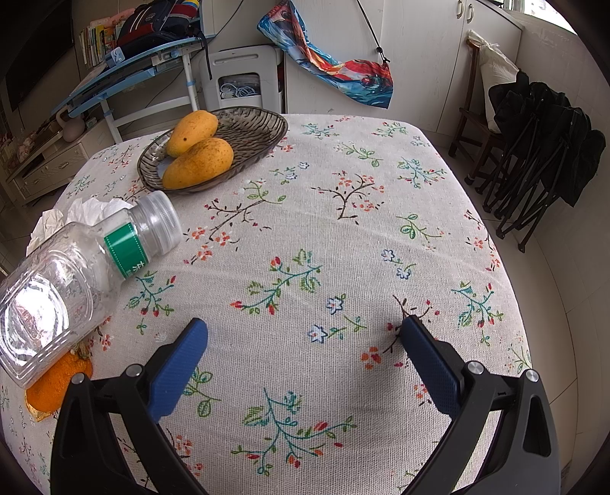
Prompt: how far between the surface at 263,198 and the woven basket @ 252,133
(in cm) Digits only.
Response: 10.8

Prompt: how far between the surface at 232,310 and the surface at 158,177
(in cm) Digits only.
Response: 15.8

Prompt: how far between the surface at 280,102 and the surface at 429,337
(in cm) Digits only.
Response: 113.1

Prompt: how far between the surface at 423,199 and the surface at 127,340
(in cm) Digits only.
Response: 22.8

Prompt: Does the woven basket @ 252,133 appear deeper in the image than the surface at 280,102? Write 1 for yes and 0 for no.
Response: 0

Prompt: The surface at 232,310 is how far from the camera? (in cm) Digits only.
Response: 11.7

